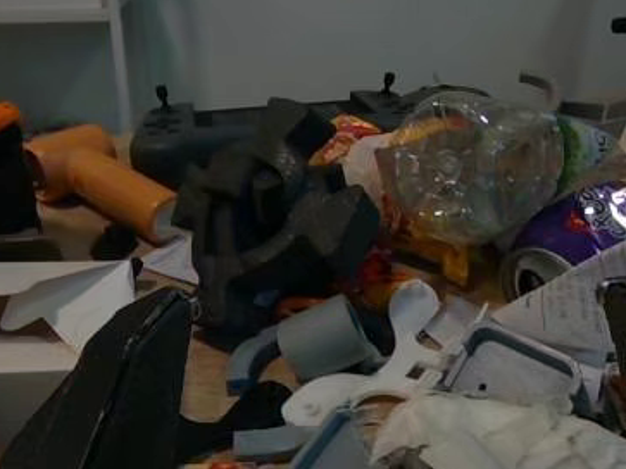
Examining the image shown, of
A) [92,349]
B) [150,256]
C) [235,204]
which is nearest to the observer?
[92,349]

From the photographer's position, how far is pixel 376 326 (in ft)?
1.004

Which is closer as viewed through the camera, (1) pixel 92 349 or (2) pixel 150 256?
(1) pixel 92 349

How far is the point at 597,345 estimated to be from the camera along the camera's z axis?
254mm

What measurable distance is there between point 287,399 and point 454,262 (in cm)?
11.4

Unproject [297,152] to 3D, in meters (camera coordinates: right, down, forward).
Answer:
(-0.006, -0.037, 0.311)

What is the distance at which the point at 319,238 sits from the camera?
11.22 inches

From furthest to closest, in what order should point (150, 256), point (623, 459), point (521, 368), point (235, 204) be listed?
1. point (150, 256)
2. point (235, 204)
3. point (521, 368)
4. point (623, 459)

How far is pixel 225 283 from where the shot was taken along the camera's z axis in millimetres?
305

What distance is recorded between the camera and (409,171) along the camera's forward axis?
29.5 centimetres

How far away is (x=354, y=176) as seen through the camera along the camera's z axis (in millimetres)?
346

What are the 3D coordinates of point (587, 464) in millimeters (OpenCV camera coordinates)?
(85, 71, 218)

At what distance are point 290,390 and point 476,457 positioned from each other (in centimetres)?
9.4

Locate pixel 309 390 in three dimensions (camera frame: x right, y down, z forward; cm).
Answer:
(-0.1, 6.1, 28.0)

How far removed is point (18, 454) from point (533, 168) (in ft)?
0.837

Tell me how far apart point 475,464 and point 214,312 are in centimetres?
13.4

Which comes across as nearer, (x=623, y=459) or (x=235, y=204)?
(x=623, y=459)

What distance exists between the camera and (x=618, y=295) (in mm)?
101

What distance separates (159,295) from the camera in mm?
102

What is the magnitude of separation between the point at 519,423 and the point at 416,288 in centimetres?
10.6

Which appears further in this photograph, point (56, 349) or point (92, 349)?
point (56, 349)

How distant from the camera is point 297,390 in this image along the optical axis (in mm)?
281

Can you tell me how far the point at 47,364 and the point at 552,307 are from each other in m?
0.181
